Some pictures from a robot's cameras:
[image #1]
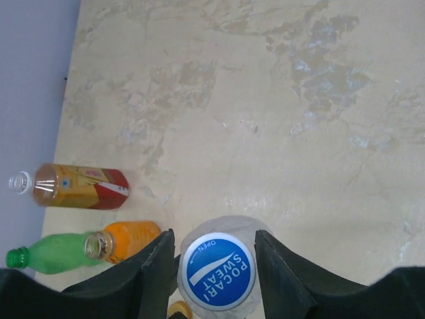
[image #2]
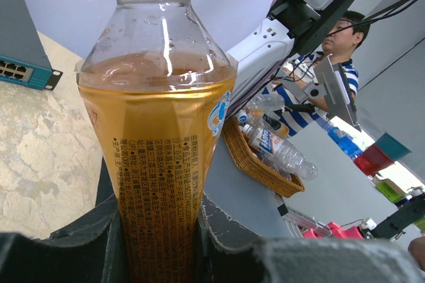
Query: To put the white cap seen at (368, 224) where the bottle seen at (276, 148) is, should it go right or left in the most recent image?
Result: Left.
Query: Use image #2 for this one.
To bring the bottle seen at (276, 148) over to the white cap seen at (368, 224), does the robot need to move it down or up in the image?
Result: Down.
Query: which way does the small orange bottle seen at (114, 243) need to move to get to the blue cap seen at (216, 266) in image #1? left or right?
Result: Right.
